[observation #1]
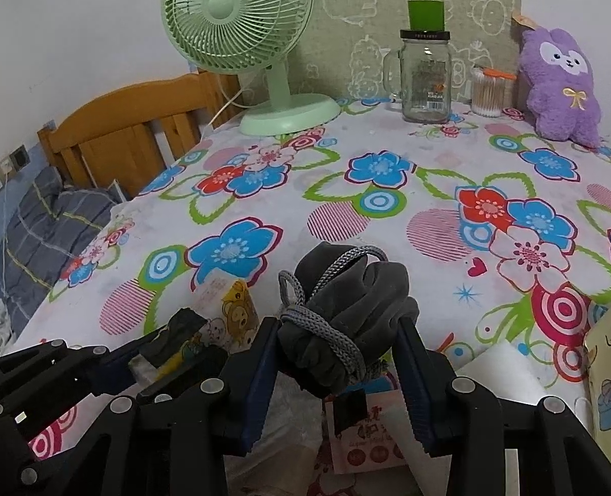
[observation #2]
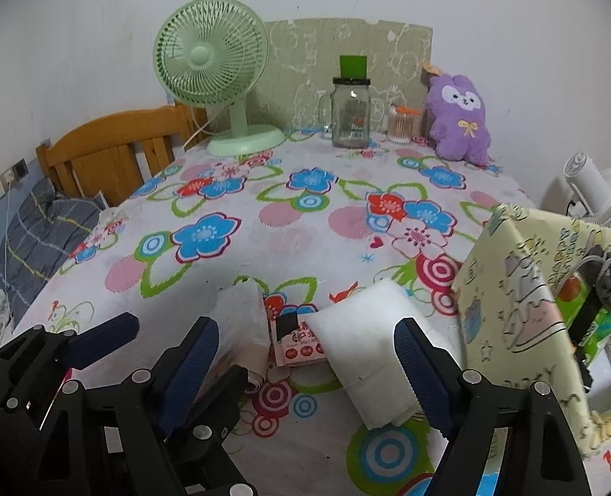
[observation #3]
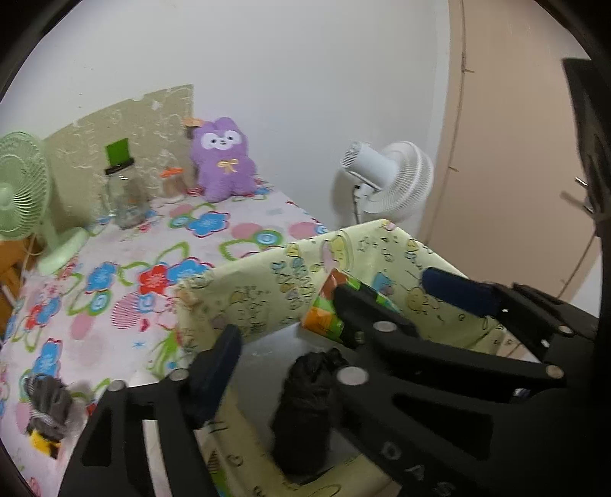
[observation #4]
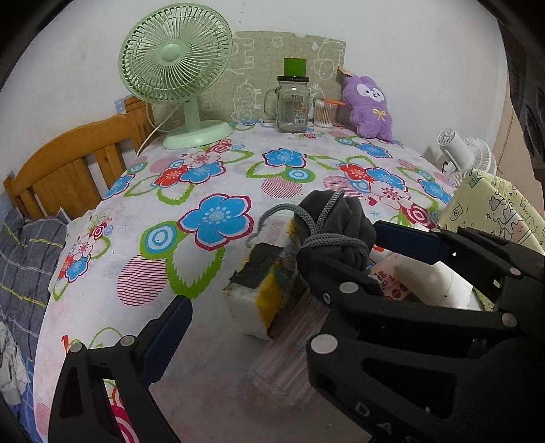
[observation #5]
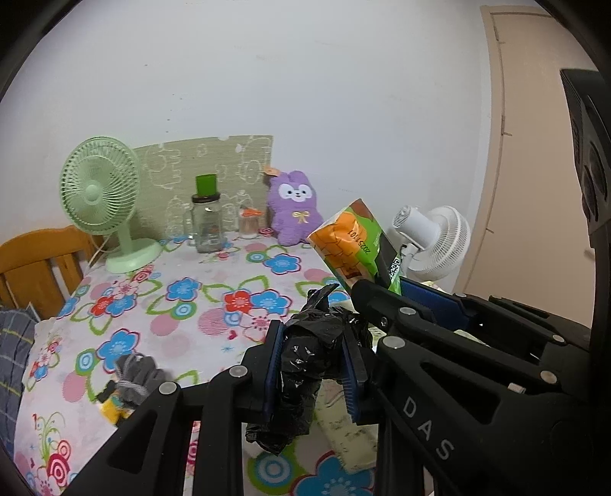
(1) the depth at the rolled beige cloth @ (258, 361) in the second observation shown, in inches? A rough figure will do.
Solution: 7 inches
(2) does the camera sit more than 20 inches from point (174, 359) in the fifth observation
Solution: No
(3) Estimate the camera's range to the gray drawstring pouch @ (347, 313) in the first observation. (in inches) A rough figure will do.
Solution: 4 inches
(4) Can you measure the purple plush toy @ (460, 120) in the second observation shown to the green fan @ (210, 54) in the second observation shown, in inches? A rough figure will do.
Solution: 19 inches
